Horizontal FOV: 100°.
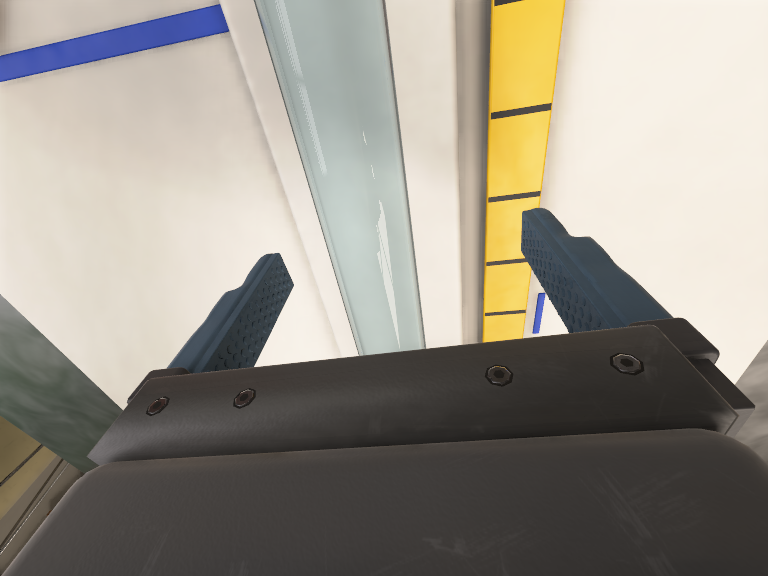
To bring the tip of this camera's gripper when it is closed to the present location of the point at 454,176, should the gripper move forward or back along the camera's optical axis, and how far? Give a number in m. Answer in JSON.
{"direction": "forward", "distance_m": 0.023}

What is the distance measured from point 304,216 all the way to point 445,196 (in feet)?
0.27

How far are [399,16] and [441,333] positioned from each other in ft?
0.61

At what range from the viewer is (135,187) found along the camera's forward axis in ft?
0.67

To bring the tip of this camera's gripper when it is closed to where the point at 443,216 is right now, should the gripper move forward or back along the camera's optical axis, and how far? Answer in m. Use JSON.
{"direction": "forward", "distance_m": 0.036}

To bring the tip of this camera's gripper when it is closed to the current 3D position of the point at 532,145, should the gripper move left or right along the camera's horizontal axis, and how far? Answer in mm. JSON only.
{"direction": "right", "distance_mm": 70}

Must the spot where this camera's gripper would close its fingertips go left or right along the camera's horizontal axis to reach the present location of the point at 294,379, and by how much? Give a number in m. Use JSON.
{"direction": "left", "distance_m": 0.025}

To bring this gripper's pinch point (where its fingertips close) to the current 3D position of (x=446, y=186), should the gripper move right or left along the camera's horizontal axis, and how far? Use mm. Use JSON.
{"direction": "right", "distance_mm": 28}

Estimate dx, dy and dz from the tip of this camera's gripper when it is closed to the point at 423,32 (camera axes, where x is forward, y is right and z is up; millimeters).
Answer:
(-13, 11, 93)

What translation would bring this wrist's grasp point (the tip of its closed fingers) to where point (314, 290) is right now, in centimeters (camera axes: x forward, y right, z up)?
(9.1, -5.9, -1.9)

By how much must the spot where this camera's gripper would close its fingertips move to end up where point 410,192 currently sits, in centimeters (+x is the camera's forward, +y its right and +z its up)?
(2.9, 0.9, 3.6)

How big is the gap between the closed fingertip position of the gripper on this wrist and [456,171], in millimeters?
60

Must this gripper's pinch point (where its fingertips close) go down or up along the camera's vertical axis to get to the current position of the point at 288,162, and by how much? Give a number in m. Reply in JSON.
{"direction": "up", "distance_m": 0.051}

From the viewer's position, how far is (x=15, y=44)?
0.532ft

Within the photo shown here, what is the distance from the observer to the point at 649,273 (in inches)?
8.57

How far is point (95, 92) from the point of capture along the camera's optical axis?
0.17 metres

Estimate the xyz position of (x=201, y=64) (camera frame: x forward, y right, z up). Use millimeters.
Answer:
(162, -92, 113)

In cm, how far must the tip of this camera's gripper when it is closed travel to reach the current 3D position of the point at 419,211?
4.7

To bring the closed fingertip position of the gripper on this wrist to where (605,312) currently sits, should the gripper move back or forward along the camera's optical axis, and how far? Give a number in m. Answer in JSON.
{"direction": "back", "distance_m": 0.070}
